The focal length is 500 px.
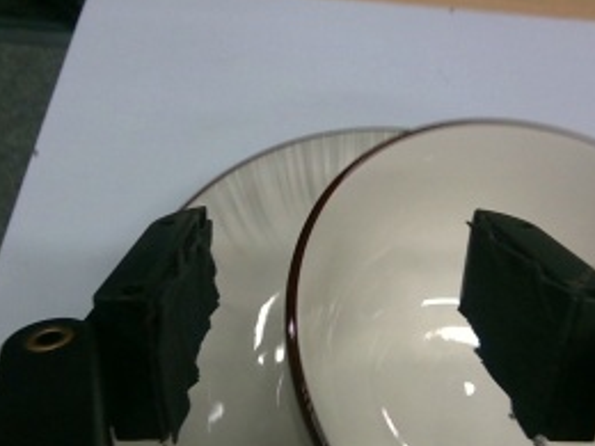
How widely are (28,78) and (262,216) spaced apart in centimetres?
112.9

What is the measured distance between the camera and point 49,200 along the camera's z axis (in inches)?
7.39

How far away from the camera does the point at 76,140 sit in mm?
205

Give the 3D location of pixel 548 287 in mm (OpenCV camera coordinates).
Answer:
(39, 10, 76)

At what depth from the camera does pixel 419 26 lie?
27.4 cm

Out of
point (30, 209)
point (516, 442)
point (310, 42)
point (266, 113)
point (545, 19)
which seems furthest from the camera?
point (545, 19)

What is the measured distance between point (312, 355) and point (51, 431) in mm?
113

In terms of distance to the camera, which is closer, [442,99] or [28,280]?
[28,280]

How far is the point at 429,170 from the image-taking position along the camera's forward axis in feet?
0.45

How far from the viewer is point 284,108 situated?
0.746 ft

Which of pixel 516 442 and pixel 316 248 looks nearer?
pixel 316 248

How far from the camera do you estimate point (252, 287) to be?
167 millimetres

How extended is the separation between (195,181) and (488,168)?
11.2cm

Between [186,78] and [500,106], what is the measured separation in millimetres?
152

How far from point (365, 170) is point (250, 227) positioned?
0.06 meters

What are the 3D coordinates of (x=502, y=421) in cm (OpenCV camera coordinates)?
(6.4, 6.2, 15.4)

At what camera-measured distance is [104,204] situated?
189 mm

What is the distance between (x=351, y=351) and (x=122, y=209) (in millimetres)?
100

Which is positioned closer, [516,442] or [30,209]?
[516,442]

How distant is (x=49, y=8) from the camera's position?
43.96 inches

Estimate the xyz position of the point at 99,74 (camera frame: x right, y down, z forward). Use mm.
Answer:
(-91, -68, 227)

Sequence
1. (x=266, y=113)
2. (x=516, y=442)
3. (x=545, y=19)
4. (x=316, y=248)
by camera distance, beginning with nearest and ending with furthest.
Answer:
(x=316, y=248) < (x=516, y=442) < (x=266, y=113) < (x=545, y=19)

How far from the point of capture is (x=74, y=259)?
0.574ft
